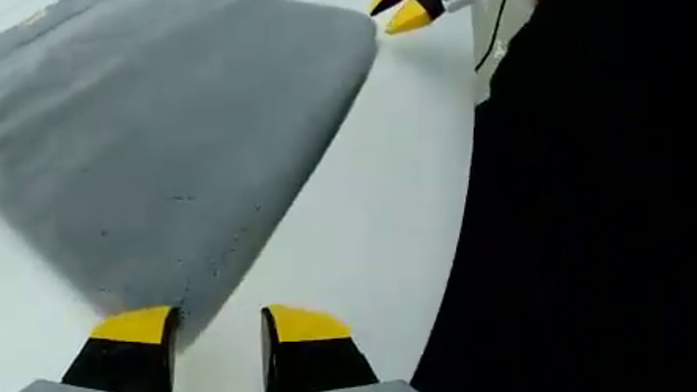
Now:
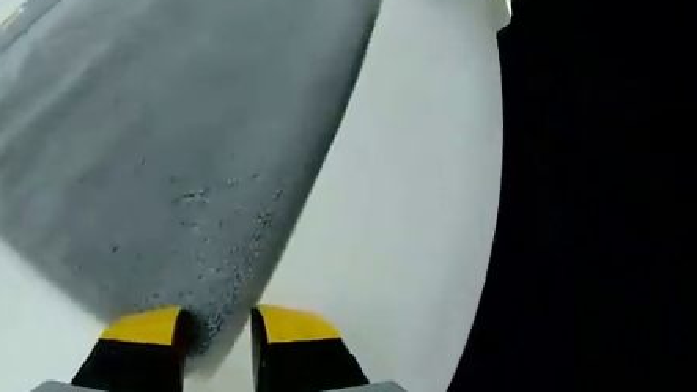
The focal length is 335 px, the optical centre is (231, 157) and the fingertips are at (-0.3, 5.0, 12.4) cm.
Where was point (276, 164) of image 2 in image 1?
[259, 183]
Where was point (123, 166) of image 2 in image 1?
[121, 164]
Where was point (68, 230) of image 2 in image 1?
[63, 212]
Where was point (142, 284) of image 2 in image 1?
[127, 267]
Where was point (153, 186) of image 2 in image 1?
[145, 186]
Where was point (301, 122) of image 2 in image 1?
[288, 153]
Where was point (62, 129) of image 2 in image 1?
[68, 125]
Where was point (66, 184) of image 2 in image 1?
[67, 172]
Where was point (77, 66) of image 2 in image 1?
[90, 75]
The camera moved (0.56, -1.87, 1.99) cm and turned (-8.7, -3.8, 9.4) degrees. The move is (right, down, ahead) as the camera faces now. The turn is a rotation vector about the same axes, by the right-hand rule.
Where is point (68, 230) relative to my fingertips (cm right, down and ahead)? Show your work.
In image 1: (63, 212)
Lens distortion: large, but it mostly cancels out here
With the camera's turn undone = (63, 212) rotated by (8.7, 3.8, -9.4) degrees = (99, 184)
Parallax in y = 184 − 230 = -46 px
Pixels from centre = 184 − 157 = 27 px
Depth = (focal length × move down − pixels from centre × move ahead) / parallax = (335 × (-1.87) − 27 × 1.99) / (-46) = (-626.45 − 53.73) / (-46) = -680.18 / (-46) = 14.8 cm
Right of the camera ≈ -8.0 cm
Down from the camera ≈ 3.6 cm
Offset = (right, down, depth) − fingertips = (-8.0, 3.6, 14.8) − (-0.3, 5.0, 12.4) = (-7.7, -1.4, 2.4) cm
Is that point where the fingertips would close? no
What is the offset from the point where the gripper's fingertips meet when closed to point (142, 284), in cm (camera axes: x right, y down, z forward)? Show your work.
In image 1: (127, 267)
Lens distortion: small
With the camera's turn undone = (127, 267) rotated by (8.7, 3.8, -9.4) degrees = (169, 224)
Parallax in y = 224 − 284 = -60 px
Pixels from centre = 224 − 157 = 67 px
Depth = (focal length × move down − pixels from centre × move ahead) / parallax = (335 × (-1.87) − 67 × 1.99) / (-60) = (-626.45 − 133.33) / (-60) = -759.78 / (-60) = 12.7 cm
Right of the camera ≈ -3.7 cm
Down from the camera ≈ 5.2 cm
Offset = (right, down, depth) − fingertips = (-3.7, 5.2, 12.7) − (-0.3, 5.0, 12.4) = (-3.4, 0.2, 0.3) cm
Is that point where the fingertips would close? maybe
